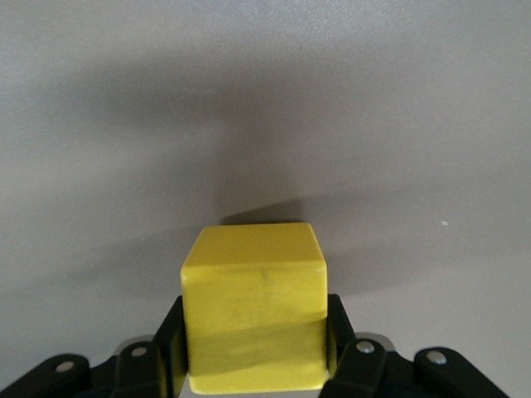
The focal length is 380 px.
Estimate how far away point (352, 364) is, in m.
0.106
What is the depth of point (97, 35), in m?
0.161
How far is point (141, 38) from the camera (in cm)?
16.2
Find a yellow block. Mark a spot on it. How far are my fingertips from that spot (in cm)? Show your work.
Where the fingertips would meet: at (259, 312), depth ~ 16.4 cm
Yellow block: at (254, 280), depth ~ 13.5 cm
Forward = object depth - fingertip depth = 13.5 - 16.4 = -2.9 cm
Right of the fingertips ~ 0.0 cm
Down from the fingertips ~ -2.2 cm
Total distance = sqrt(forward**2 + right**2 + down**2) = sqrt((-2.9)**2 + 0.0**2 + (-2.2)**2) = 3.6 cm
